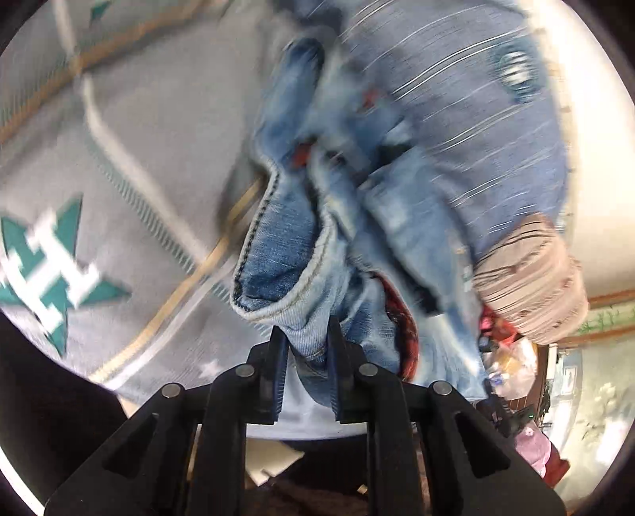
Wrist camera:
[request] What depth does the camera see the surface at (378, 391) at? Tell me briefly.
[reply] 64 mm or so.
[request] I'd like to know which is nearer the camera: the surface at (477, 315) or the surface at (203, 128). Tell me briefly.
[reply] the surface at (203, 128)
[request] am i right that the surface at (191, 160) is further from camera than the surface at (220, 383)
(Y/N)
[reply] Y.
